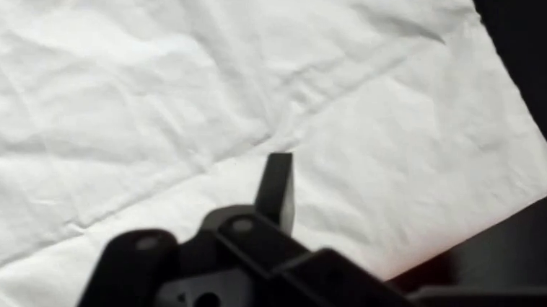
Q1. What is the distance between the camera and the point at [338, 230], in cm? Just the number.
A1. 37.1

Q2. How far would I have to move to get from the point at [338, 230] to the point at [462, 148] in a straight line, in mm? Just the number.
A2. 103

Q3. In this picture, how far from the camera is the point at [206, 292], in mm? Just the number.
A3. 117

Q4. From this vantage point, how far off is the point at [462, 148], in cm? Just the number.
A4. 33.4

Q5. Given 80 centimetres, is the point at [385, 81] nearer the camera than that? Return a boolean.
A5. true

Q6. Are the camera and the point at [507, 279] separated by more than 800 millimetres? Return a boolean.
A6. false

